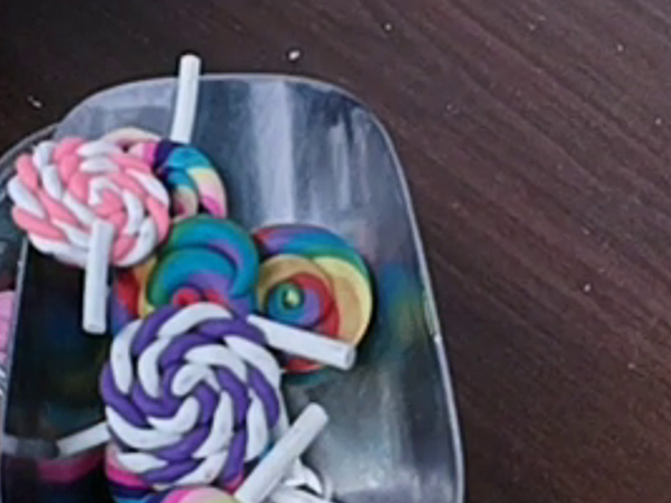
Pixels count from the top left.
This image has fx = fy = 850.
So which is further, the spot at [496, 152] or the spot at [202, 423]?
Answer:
The spot at [496, 152].
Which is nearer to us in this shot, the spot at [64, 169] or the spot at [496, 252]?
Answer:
The spot at [64, 169].
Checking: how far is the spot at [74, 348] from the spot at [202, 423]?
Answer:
Roughly 0.8 inches.
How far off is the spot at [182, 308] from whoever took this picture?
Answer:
Roughly 4.7 inches.
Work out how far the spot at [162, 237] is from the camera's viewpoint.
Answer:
Roughly 4.9 inches.
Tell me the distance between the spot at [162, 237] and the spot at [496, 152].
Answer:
Roughly 10.6 inches.
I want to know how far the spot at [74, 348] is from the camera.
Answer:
Roughly 4.6 inches.
